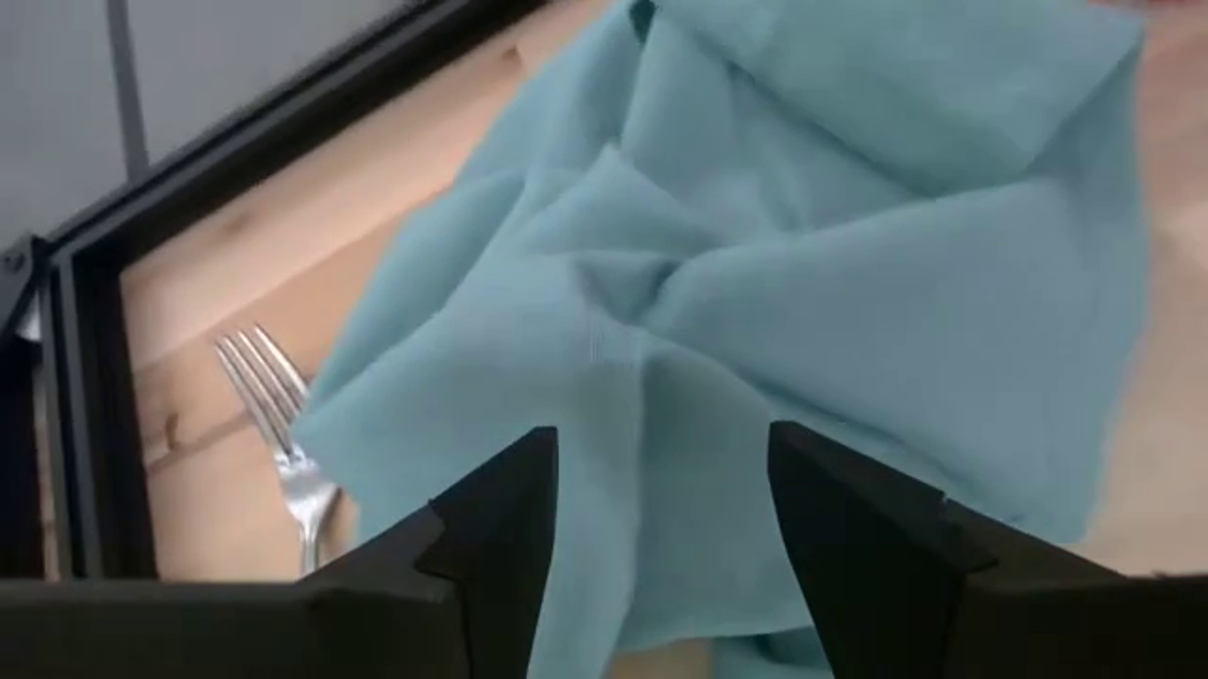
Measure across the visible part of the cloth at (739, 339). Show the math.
Real size ≈ 20.4 cm
Edge pixels: (340, 339), (1133, 339)
Size in the image = 1133 − 340 = 793 px
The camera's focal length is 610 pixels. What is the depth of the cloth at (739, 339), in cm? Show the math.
Depth = focal length × real size / size in the image = 610 × 20.4 / 793 = 15.7 cm
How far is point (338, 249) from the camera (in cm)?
24.7
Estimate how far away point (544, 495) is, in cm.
9.1
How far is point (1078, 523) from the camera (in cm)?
13.7
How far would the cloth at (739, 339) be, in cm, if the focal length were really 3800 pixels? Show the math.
Depth = focal length × real size / size in the image = 3800 × 20.4 / 793 = 97.8 cm
